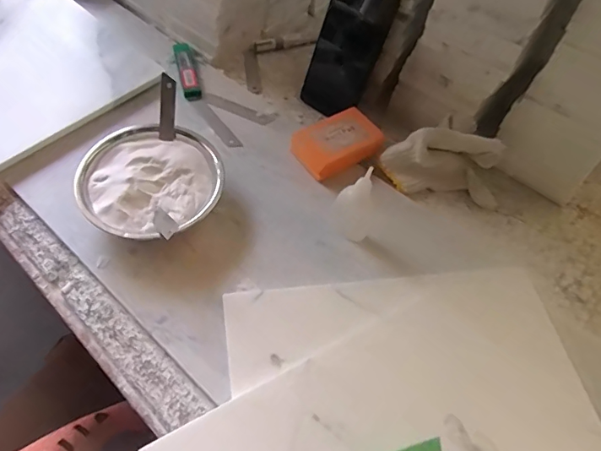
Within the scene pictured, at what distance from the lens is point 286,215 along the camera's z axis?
518 mm

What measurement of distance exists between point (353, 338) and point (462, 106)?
0.304 meters

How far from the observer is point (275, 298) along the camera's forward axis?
46.5 centimetres

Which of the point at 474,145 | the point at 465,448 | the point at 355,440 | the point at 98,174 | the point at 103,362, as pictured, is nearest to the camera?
the point at 465,448

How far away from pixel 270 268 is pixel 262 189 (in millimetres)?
96

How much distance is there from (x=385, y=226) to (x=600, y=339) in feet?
0.743

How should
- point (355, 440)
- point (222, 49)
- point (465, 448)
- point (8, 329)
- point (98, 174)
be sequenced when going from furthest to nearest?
point (8, 329) > point (222, 49) > point (98, 174) > point (355, 440) > point (465, 448)

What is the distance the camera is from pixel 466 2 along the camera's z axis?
1.618 feet

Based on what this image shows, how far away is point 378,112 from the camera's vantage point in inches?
26.42

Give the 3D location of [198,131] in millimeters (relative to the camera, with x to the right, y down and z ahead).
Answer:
(-125, -115, 573)

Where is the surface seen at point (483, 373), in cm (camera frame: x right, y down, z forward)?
(16.2, 13.3, 46.0)

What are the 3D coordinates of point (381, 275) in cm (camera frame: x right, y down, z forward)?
(7.9, 5.0, 49.7)

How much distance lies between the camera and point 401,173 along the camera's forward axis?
0.574 m

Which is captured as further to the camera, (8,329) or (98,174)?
(8,329)

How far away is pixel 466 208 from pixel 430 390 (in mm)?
234

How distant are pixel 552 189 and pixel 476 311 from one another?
0.641ft

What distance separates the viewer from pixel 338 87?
0.616m

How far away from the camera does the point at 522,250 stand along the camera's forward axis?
548mm

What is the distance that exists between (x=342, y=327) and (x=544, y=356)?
0.609ft

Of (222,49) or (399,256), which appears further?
(222,49)

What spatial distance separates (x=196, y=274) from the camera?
1.550 feet

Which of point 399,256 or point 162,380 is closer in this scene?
point 162,380

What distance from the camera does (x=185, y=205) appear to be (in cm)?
48.7
